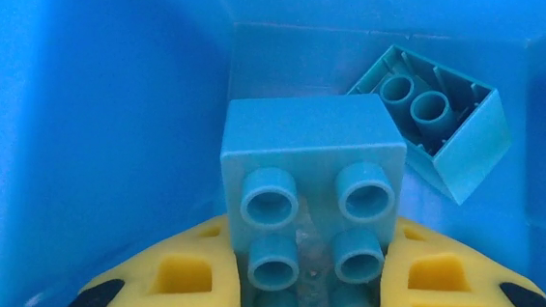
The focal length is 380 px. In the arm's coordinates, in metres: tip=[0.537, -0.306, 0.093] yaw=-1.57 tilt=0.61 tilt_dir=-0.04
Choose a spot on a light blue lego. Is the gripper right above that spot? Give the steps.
Light blue lego: at (309, 158)
Where the gripper would land: (309, 242)
Error right in the picture ≈ 0.000 m
Error up in the picture ≈ 0.020 m
Picture right, in the arm's axes = (cos(yaw), sin(yaw)) = (cos(-1.57), sin(-1.57)) = (0.001, -1.000)
Picture up, in the arm's axes = (-sin(yaw), cos(yaw)) = (1.000, 0.001)
Move = error right · picture right + error up · picture up = 0.000 · (0.001, -1.000) + 0.020 · (1.000, 0.001) = (0.020, 0.000) m
Target = tip + move = (0.537, -0.306) + (0.020, 0.000) = (0.557, -0.306) m
Length of the move = √(0.020² + 0.000²) = 0.02000 m
Lined up (within 0.02 m)? 0.02000 ≥ 0.02, so no
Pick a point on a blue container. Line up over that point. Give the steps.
Blue container: at (106, 110)
Where the gripper would land: (309, 242)
Error right in the picture ≈ -0.039 m
Error up in the picture ≈ 0.029 m
Picture right, in the arm's axes = (cos(yaw), sin(yaw)) = (cos(-1.57), sin(-1.57)) = (0.001, -1.000)
Picture up, in the arm's axes = (-sin(yaw), cos(yaw)) = (1.000, 0.001)
Move = error right · picture right + error up · picture up = -0.039 · (0.001, -1.000) + 0.029 · (1.000, 0.001) = (0.029, 0.039) m
Target = tip + move = (0.537, -0.306) + (0.029, 0.039) = (0.566, -0.267) m
Length of the move = √(0.029² + 0.039²) = 0.049 m
Lined up already (within 0.02 m)? 0.049 ≥ 0.02, so no
